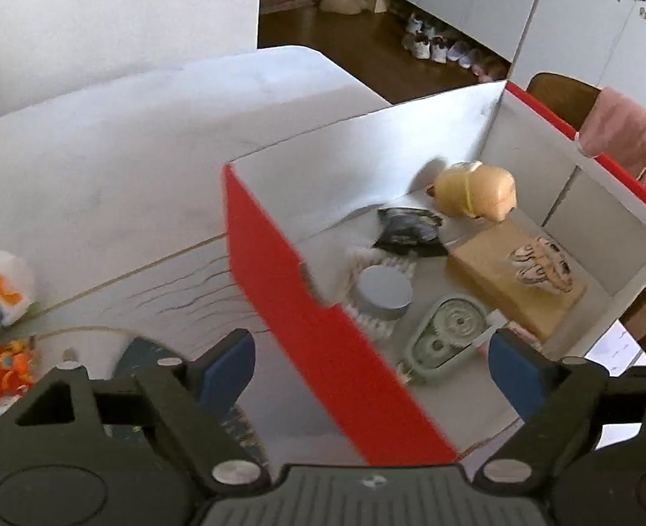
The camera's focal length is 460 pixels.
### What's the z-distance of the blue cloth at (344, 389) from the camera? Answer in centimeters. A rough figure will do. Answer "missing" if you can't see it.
missing

### Distance between the spot at pixel (67, 272) and the spot at pixel (557, 455) please
Answer in centimeters. A rough figure will do.
It comes to 37 cm.

### Which has more distance from the camera: the table at (69, 160) or the spot at pixel (169, 404)? Answer "missing" if you can't see it.
Probably the table at (69, 160).

### Estimate the camera's range to the red-edged box at (280, 259). Answer in centimeters. A rough figure will do. Answer "missing" if you can't see it.
Somewhere near 25 cm.

